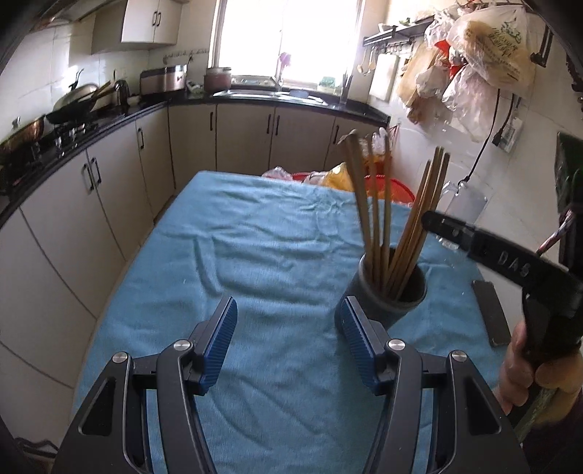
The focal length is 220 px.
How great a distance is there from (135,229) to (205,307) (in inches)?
46.41

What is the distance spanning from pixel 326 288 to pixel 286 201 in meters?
0.217

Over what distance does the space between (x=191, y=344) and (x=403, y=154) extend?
1238 mm

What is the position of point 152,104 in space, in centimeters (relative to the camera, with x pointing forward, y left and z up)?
(100.6, 86.3, 86.8)

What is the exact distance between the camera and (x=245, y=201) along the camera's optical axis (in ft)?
1.432

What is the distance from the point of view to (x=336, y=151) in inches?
53.34

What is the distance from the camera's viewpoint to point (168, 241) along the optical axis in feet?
1.069

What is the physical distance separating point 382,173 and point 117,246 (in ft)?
5.096

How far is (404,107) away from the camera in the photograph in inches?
34.41

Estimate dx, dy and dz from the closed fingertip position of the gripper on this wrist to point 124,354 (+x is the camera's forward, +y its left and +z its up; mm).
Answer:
(-66, 67, -11)

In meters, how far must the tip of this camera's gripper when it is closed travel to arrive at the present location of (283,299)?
0.164

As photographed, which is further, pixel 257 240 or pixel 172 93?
pixel 172 93

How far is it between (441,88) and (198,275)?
3.377 ft

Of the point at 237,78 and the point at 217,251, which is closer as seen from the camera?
the point at 217,251

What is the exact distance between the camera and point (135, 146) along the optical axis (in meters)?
0.925

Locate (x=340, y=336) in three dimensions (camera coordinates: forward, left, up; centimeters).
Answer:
(26.1, -6.4, -11.8)

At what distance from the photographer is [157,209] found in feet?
4.432

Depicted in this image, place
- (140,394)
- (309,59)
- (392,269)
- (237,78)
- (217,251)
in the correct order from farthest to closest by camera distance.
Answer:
(237,78) → (309,59) → (217,251) → (392,269) → (140,394)

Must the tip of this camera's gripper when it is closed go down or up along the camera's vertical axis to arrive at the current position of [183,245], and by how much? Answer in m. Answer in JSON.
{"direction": "up", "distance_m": 0.031}

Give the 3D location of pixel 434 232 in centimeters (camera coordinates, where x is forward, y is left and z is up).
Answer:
(14.9, -11.3, 0.9)

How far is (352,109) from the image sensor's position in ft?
4.217

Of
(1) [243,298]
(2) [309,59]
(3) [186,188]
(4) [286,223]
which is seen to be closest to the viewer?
(1) [243,298]

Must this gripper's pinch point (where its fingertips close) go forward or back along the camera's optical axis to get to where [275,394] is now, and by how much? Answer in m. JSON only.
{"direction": "forward", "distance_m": 0.068}

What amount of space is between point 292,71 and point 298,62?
3.90 inches

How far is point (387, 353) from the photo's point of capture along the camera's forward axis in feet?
0.248

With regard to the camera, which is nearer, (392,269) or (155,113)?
(392,269)

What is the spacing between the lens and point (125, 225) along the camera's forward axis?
0.990 metres
